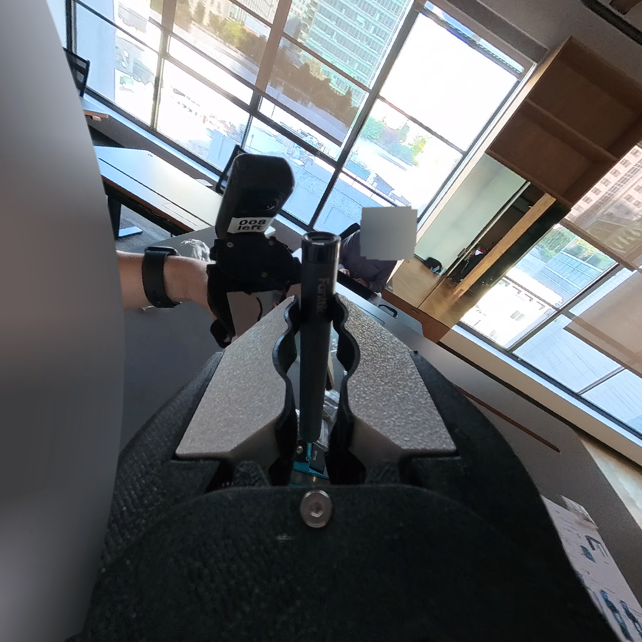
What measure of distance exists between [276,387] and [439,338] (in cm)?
357.5

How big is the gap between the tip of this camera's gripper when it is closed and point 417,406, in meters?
0.09

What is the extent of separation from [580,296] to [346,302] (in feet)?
14.74

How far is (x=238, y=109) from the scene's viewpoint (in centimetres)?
328.0

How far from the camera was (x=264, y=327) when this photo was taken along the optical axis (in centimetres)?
10.7

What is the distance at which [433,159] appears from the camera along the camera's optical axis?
120.17 inches

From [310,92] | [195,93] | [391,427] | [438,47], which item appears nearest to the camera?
[391,427]

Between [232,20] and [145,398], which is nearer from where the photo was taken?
[145,398]

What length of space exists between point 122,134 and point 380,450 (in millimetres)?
4916

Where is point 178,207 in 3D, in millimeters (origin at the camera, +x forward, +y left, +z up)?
(1732, 915, 728)

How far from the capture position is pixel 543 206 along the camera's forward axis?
2584mm

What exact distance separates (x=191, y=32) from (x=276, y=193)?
175.30 inches

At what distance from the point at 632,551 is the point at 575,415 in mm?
4357

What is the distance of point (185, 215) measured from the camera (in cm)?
169.3

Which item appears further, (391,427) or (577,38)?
(577,38)

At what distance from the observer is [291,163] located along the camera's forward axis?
342.3cm

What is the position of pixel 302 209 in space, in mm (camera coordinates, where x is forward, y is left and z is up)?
(3667, 257, 1518)

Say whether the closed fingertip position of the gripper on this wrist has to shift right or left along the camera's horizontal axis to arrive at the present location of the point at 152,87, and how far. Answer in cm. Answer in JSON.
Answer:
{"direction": "left", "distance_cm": 213.3}

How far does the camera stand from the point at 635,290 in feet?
9.83

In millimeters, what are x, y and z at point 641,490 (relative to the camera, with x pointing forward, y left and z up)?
(3412, -4055, -2141)

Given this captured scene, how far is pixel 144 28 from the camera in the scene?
10.229ft

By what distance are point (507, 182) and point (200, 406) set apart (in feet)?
11.97

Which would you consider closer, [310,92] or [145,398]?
[145,398]

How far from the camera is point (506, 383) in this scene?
373.6cm

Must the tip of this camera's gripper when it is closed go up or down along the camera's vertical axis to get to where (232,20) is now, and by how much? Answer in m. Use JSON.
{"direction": "up", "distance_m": 3.201}

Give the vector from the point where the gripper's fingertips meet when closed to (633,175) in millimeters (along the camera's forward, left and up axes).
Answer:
(2392, -2951, 1366)

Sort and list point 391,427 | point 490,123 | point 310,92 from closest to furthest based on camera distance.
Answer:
point 391,427, point 490,123, point 310,92
